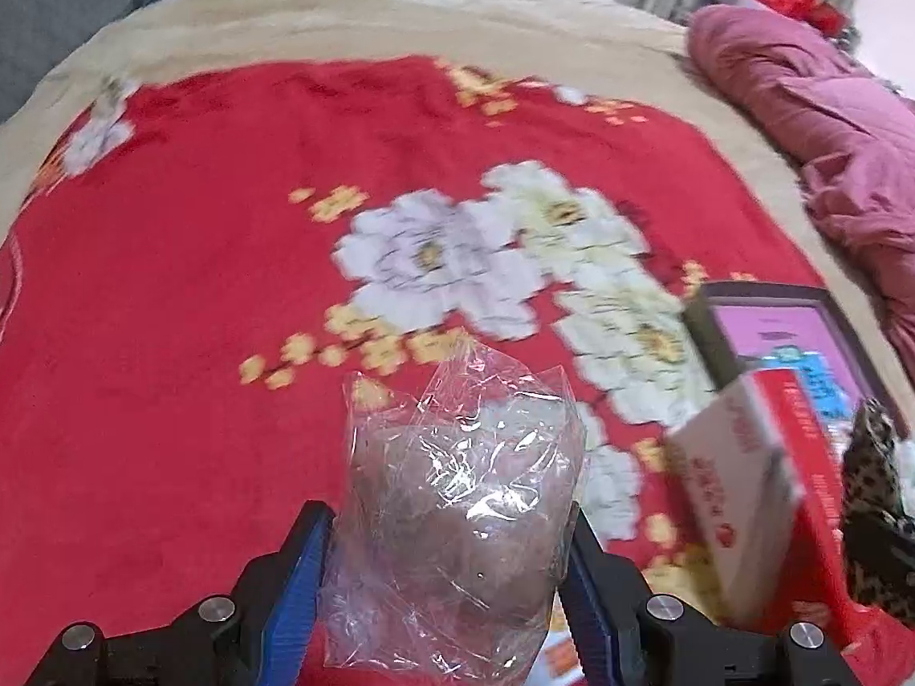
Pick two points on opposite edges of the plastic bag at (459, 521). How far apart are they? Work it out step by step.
Real size ~ 4.5 cm
Opposite edges: (345, 504), (569, 538)
Size in the image = sqrt((569 - 345)**2 + (538 - 504)**2) = 227 px
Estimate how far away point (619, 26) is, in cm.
102.5
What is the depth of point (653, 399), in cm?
33.3
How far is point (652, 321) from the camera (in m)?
0.381
